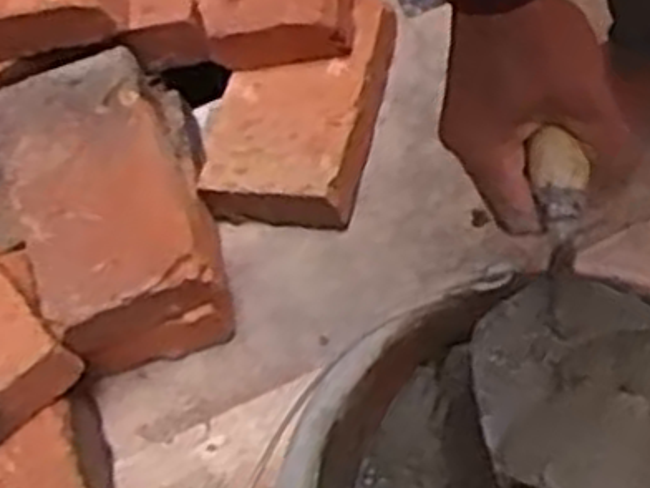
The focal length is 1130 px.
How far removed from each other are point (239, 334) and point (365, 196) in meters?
0.127

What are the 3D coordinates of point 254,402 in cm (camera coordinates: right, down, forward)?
(-4.1, 10.0, 76.4)

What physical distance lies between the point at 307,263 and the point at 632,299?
322 millimetres

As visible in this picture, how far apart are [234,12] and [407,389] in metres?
0.324

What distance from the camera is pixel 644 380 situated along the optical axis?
0.487 metres

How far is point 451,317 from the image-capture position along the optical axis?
60.3cm

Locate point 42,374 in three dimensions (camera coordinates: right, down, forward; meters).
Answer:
(-0.157, 0.074, 0.722)

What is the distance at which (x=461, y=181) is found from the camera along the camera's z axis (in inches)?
31.89

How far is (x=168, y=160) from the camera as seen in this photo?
76.4cm

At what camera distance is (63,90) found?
0.800m

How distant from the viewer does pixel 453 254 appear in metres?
0.788

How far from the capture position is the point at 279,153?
2.602ft

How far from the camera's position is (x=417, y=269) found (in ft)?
2.586

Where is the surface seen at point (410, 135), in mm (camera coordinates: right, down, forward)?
(63, -80, 837)

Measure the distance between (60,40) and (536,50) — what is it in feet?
1.363

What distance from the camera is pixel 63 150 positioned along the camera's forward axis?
77.6 cm
